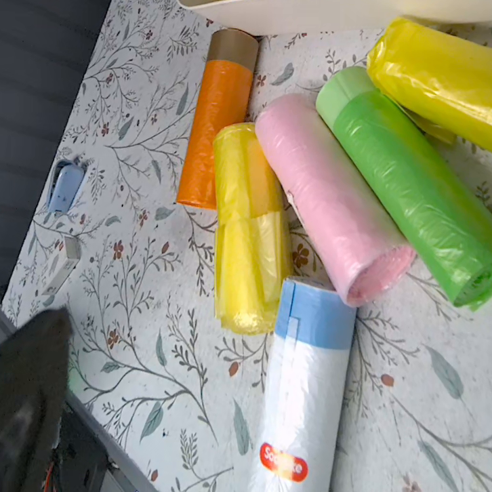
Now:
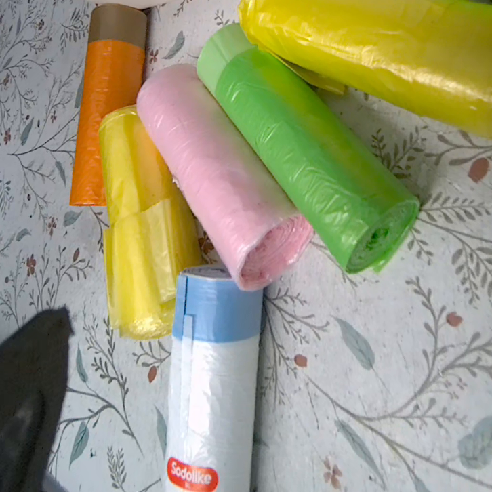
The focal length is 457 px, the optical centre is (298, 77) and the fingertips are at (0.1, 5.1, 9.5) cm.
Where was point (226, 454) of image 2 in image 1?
[316, 450]
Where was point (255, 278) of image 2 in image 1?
[354, 296]
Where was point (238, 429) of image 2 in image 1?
[327, 430]
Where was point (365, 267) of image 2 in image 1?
[464, 304]
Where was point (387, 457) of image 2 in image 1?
[469, 482]
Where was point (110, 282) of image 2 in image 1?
[216, 275]
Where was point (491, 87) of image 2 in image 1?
out of view
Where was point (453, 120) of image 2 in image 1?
out of view
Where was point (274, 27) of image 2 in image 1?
[402, 77]
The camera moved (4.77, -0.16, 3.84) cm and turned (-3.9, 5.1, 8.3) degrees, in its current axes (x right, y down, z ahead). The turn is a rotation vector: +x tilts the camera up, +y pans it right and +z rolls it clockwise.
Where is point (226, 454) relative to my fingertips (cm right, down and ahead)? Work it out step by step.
Same point in image 1: (316, 450)
Lens distortion: small
Corrected for the turn = (316, 450) rotated by (3.9, -5.1, -8.3) degrees = (324, 396)
Disparity in x = 324 - 226 = 98 px
Pixels from centre = 324 - 298 = 26 px
Depth = (focal length × move right - pixels from centre × move ahead) / disparity = (457 × 4.77 - 26 × 3.84) / 98 = (2179.89 - 99.84) / 98 = 2080.05 / 98 = 21.2 cm
Right of the camera ≈ -3.3 cm
Down from the camera ≈ 16.4 cm
Offset = (right, down, depth) - fingertips = (-3.3, 16.4, 21.2) - (0.1, 5.1, 9.5) = (-3.4, 11.3, 11.7) cm
Between the fingers? no
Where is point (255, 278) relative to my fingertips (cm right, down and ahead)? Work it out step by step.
Same point in image 1: (354, 296)
Lens distortion: small
Corrected for the turn = (354, 296) rotated by (3.9, -5.1, -8.3) degrees = (340, 250)
Disparity in x = 340 - 255 = 85 px
Pixels from centre = 340 - 298 = 42 px
Depth = (focal length × move right - pixels from centre × move ahead) / disparity = (457 × 4.77 - 42 × 3.84) / 85 = (2179.89 - 161.28) / 85 = 2018.61 / 85 = 23.7 cm
Right of the camera ≈ -2.2 cm
Down from the camera ≈ 9.7 cm
Offset = (right, down, depth) - fingertips = (-2.2, 9.7, 23.7) - (0.1, 5.1, 9.5) = (-2.3, 4.6, 14.2) cm
Between the fingers? no
